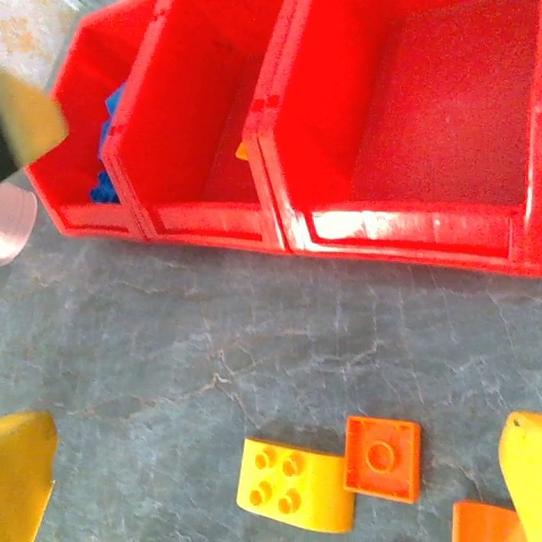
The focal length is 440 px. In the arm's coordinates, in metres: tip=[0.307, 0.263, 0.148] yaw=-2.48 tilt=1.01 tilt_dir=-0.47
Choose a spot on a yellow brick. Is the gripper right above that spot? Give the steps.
Yellow brick: pixel (291, 486)
Spot straight below the gripper: (447, 446)
Offset right in the picture ≈ -0.068 m
Offset up in the picture ≈ -0.016 m
Picture right, in the arm's axes = (cos(yaw), sin(yaw)) = (cos(-2.48), sin(-2.48)) = (-0.789, -0.614)
Picture up, in the arm's axes = (-sin(yaw), cos(yaw)) = (0.614, -0.789)
Move = offset right × picture right + offset up × picture up = -0.068 × (-0.789, -0.614) + (-0.016) × (0.614, -0.789) = (0.044, 0.054) m
Target = tip + move = (0.307, 0.263) + (0.044, 0.054) = (0.351, 0.317) m
Length of the move = √(0.044² + 0.054²) = 0.070 m
Lined up (within 0.02 m)? 0.070 ≥ 0.02, so no
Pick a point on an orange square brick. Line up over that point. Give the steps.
Orange square brick: pixel (382, 446)
Spot straight below the gripper: (447, 446)
Offset right in the picture ≈ -0.026 m
Offset up in the picture ≈ 0.000 m
Picture right, in the arm's axes = (cos(yaw), sin(yaw)) = (cos(-2.48), sin(-2.48)) = (-0.789, -0.614)
Picture up, in the arm's axes = (-sin(yaw), cos(yaw)) = (0.614, -0.789)
Move = offset right × picture right + offset up × picture up = -0.026 × (-0.789, -0.614) + 0.000 × (0.614, -0.789) = (0.021, 0.016) m
Target = tip + move = (0.307, 0.263) + (0.021, 0.016) = (0.328, 0.279) m
Length of the move = √(0.021² + 0.016²) = 0.026 m
Lined up already (within 0.02 m)? 0.026 ≥ 0.02, so no
